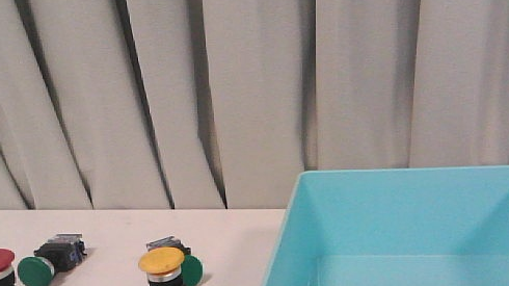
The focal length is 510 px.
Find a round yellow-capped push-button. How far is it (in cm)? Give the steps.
Pixel: (158, 261)
Edges: (139, 261), (182, 261)
Span in pixels = 182 − 139 = 43 px
Real span ≈ 3.7 cm
Depth = focal length × real span / span in pixels = 510 × 3.7 / 43 = 43.9 cm
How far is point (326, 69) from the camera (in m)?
0.592
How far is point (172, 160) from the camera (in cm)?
68.4
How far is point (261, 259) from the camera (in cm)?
59.1
